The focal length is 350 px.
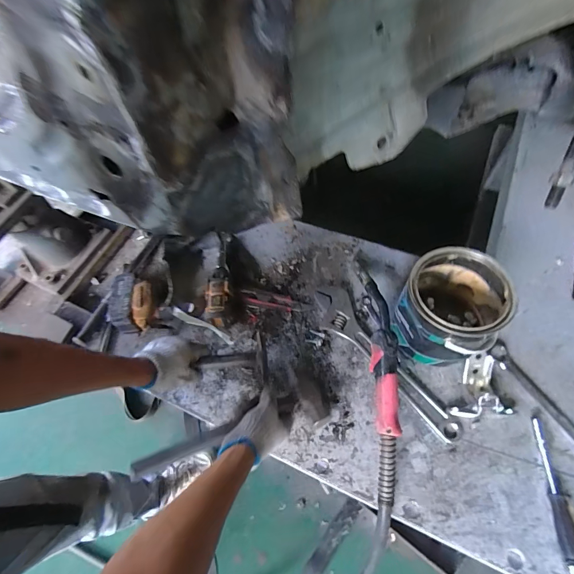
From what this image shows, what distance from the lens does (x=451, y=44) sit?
0.397m

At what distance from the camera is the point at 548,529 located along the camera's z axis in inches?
20.60

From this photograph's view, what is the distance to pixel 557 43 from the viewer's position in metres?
0.486

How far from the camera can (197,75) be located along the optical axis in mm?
252

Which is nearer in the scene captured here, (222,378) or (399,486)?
(399,486)

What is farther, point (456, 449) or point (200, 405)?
point (200, 405)

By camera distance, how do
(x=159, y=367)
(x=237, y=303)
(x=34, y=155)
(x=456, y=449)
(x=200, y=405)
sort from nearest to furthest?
1. (x=34, y=155)
2. (x=159, y=367)
3. (x=456, y=449)
4. (x=200, y=405)
5. (x=237, y=303)

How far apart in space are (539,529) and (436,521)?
149 millimetres

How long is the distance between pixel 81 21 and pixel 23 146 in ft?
0.874

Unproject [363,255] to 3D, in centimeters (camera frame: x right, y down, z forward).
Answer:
(17.2, -7.0, 80.5)

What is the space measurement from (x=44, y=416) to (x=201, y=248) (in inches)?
46.34

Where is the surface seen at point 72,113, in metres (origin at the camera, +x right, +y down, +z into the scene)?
(-0.176, -0.141, 0.281)

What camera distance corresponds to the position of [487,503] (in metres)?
0.543

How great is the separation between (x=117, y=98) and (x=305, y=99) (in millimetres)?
188

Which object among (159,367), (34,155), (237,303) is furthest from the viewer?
(237,303)

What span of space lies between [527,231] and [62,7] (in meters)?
0.905

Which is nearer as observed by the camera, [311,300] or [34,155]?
[34,155]

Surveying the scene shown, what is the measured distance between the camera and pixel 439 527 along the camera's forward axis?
527mm

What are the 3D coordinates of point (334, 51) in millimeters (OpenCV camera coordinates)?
(45, -227, 348)

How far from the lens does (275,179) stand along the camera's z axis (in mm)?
347

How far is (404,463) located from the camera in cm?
57.4

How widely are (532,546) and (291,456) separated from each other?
1.222 ft

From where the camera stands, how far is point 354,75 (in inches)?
15.15
